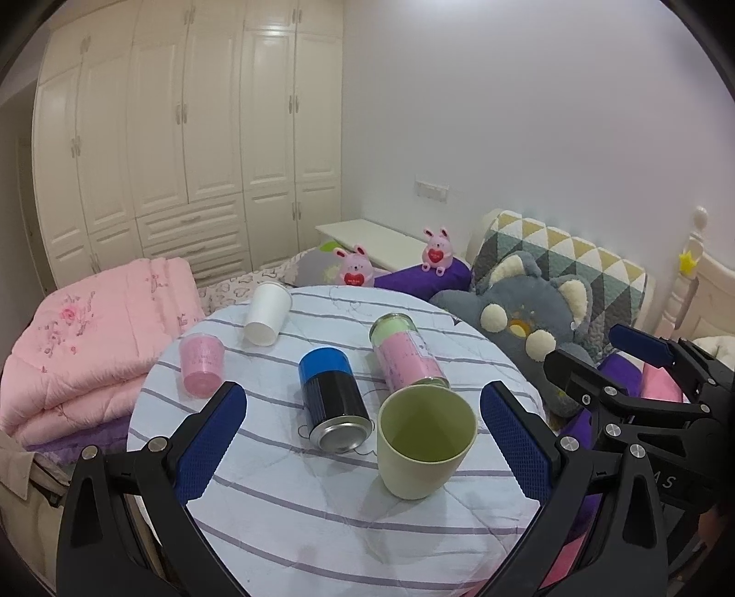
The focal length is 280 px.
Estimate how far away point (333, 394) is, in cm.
26.9
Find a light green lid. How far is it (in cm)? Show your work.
Location: (392, 328)
Endpoints: (369, 335), (410, 318)
Apparent span = sqrt((410 - 369)**2 + (335 - 318)**2) = 44 px
Real span ~ 6.0 cm
Distance from the camera = focal length * real span / apparent span = 280 * 6.0 / 44 = 38.2 cm
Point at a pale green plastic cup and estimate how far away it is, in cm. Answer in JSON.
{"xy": [425, 441], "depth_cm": 24.7}
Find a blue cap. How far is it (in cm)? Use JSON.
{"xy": [323, 364], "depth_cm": 30.5}
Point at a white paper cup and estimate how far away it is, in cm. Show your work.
Location: (267, 312)
Endpoints: (248, 308), (285, 319)
Apparent span = sqrt((285 - 248)**2 + (319 - 308)**2) = 39 px
Real span ~ 6.0 cm
Distance from the camera = focal length * real span / apparent span = 280 * 6.0 / 39 = 43.1 cm
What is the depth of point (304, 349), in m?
0.410
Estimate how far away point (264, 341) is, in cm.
40.8
